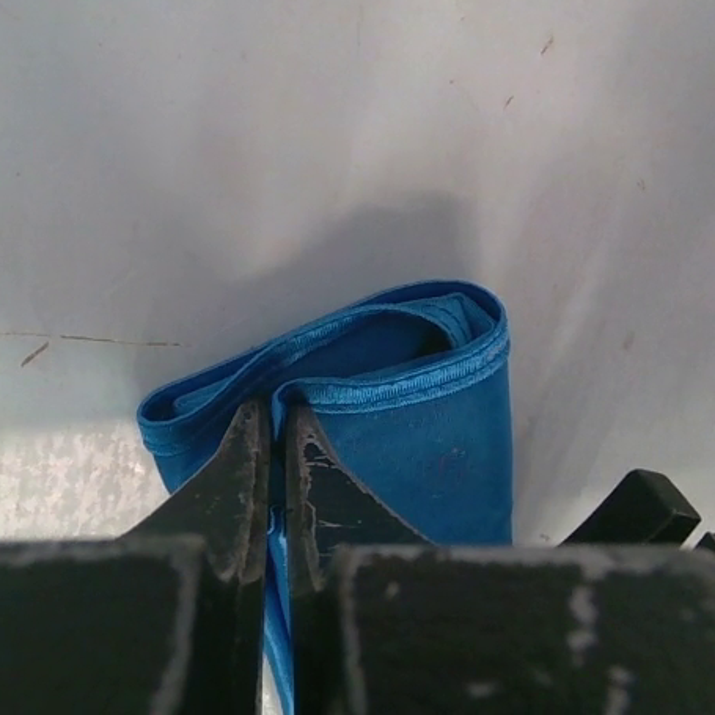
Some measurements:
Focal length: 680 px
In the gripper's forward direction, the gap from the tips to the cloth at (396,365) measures 1 centimetre.
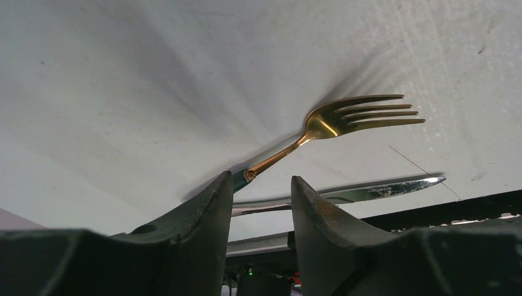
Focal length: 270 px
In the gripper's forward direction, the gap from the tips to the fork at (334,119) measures 2 centimetres.
